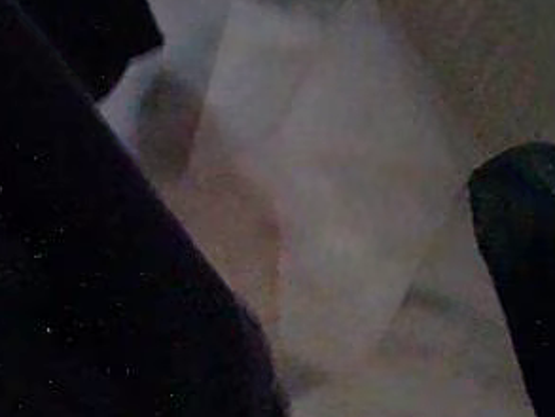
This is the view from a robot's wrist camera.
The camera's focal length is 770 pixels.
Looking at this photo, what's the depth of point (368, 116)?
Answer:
0.926 meters
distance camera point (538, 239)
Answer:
0.085 meters
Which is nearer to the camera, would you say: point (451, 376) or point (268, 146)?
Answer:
point (451, 376)
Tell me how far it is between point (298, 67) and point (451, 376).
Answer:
0.417 meters
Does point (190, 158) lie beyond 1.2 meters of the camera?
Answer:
no
